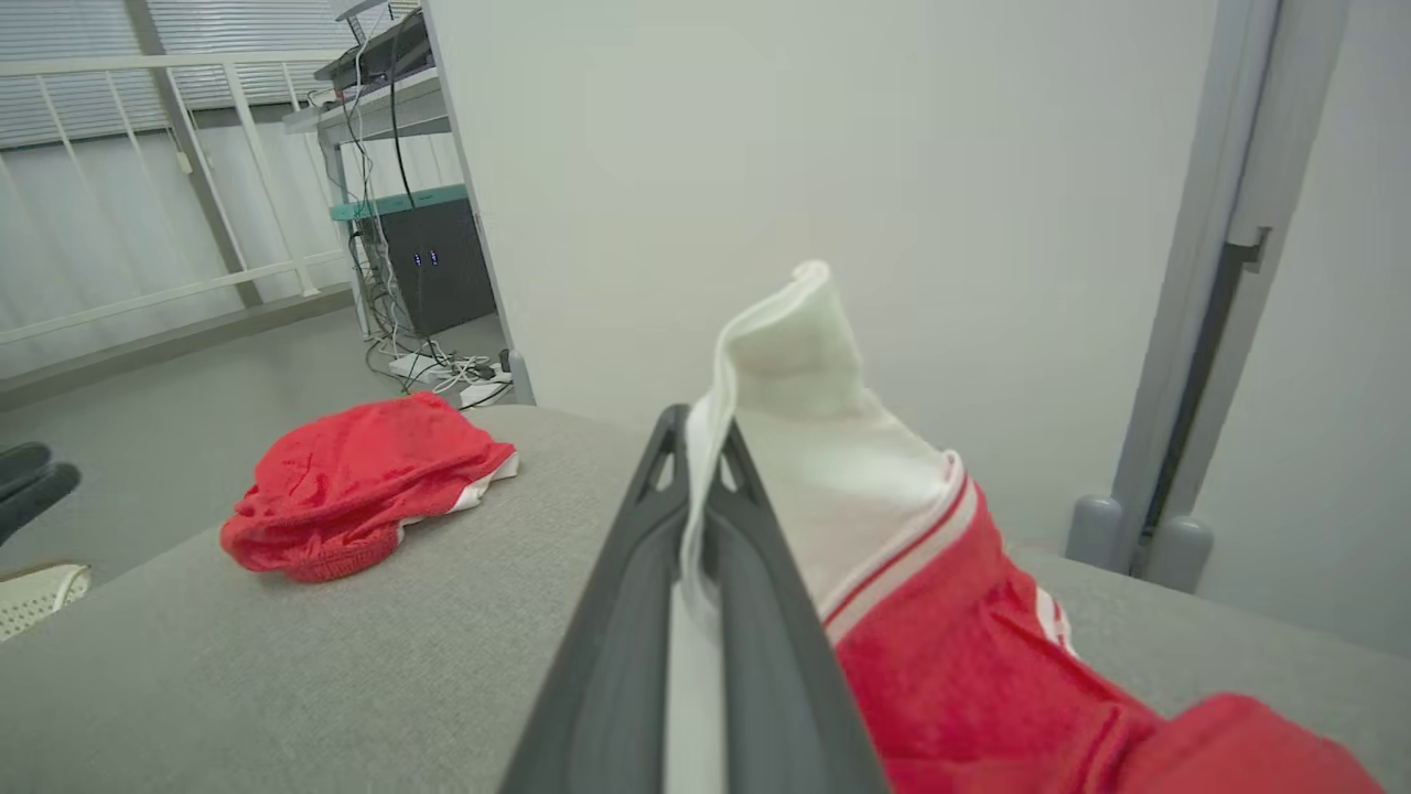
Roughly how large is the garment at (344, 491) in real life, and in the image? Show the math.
True size ≈ 20.3 cm
Endpoints: (233, 556), (466, 420)
Size in pixels = √((466 − 233)² + (556 − 420)²) = 270 px
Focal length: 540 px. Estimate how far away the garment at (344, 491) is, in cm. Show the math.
Distance = focal length × true size / size in pixels = 540 × 20.3 / 270 = 40.6 cm
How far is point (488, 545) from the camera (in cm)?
34.7
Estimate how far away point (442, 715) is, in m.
0.238
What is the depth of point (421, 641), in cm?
27.8
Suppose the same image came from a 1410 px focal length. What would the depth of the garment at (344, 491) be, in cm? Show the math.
Distance = focal length × true size / size in pixels = 1410 × 20.3 / 270 = 106.0 cm
